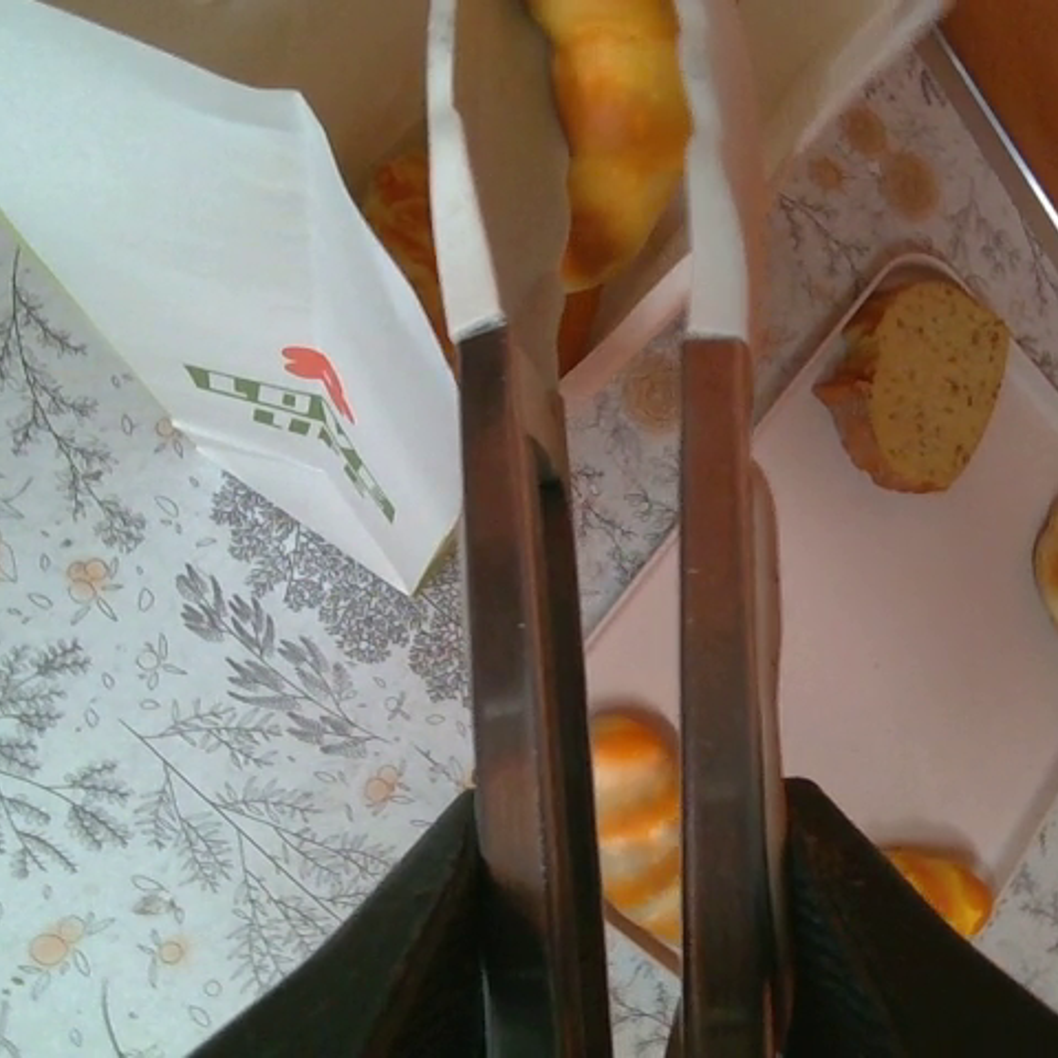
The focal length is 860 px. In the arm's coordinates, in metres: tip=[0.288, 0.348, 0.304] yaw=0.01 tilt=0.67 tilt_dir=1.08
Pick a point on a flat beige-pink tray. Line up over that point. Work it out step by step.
Flat beige-pink tray: at (900, 662)
Spot straight below the gripper: (634, 824)
Error right in the image: about 0.263 m
Error up in the image: about 0.001 m
Image right, in the arm's axes = (cos(yaw), sin(yaw)) = (cos(0.01), sin(0.01)) = (1.000, 0.010)
Image up, in the arm's axes = (-sin(yaw), cos(yaw)) = (-0.010, 1.000)
Move = error right * image right + error up * image up = 0.263 * (1.000, 0.010) + 0.001 * (-0.010, 1.000) = (0.263, 0.004) m
Target = tip + move = (0.288, 0.348) + (0.263, 0.004) = (0.551, 0.352) m
Length of the move = sqrt(0.263^2 + 0.004^2) = 0.263 m
Lined up before the move (within 0.02 m)? 0.263 >= 0.02, so no
